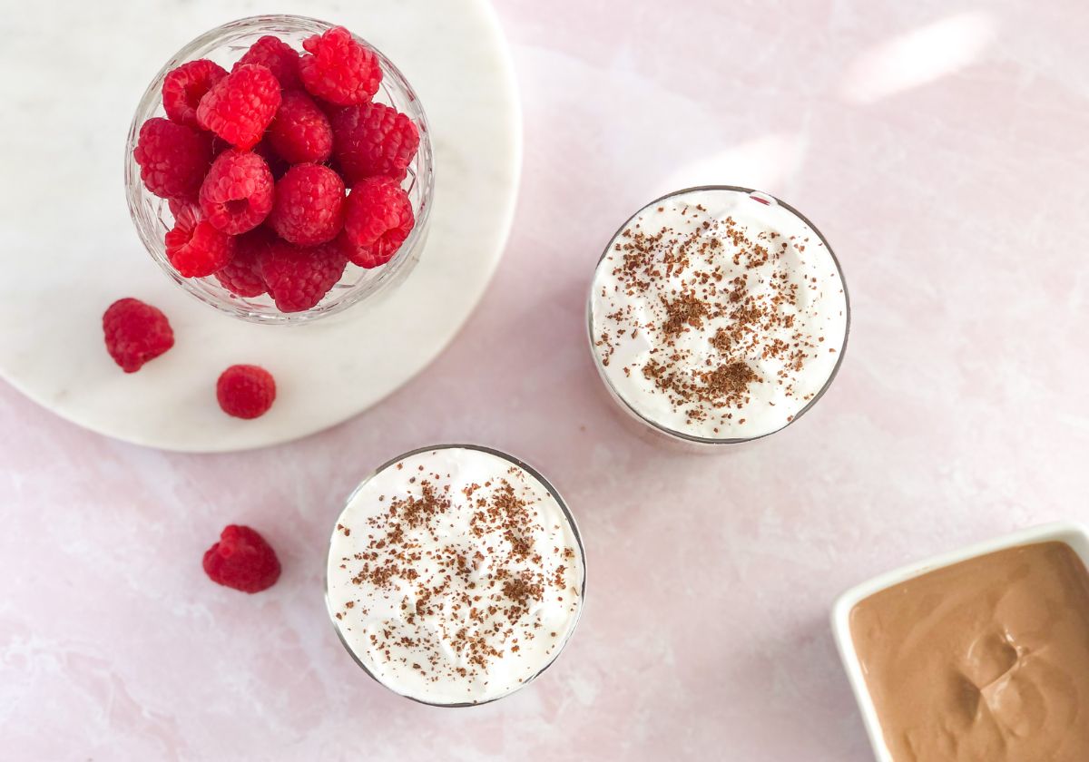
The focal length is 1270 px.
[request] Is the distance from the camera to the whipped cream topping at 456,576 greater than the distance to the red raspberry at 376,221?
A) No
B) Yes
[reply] B
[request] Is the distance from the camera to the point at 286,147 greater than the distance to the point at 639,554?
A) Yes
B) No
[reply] B
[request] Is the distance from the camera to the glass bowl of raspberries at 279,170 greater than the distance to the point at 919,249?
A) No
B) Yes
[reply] A
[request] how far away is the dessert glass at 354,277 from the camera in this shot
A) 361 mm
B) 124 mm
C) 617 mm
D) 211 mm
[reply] A
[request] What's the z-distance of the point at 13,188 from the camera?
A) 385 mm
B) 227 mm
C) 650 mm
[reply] A
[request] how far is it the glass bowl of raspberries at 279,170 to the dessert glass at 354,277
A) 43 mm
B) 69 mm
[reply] A
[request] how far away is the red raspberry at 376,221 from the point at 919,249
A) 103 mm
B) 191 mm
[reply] B
